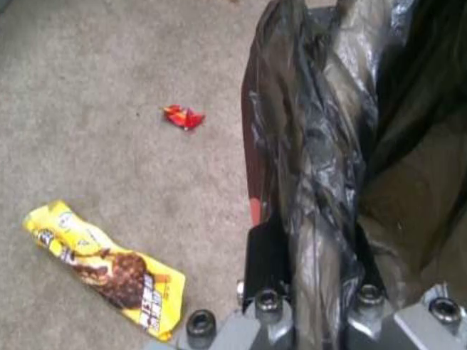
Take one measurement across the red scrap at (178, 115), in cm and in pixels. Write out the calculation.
True size ~ 6.4 cm
Endpoints: (164, 109), (199, 124)
Size in the image = sqrt((199 - 164)**2 + (124 - 109)**2) = 38 px
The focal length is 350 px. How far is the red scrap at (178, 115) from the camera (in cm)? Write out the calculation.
Distance = focal length * true size / size in the image = 350 * 6.4 / 38 = 58.9 cm
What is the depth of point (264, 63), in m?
0.146
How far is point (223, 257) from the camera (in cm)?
51.1
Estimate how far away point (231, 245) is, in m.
0.524
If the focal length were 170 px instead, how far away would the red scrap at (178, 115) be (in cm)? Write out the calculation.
Distance = focal length * true size / size in the image = 170 * 6.4 / 38 = 28.6 cm
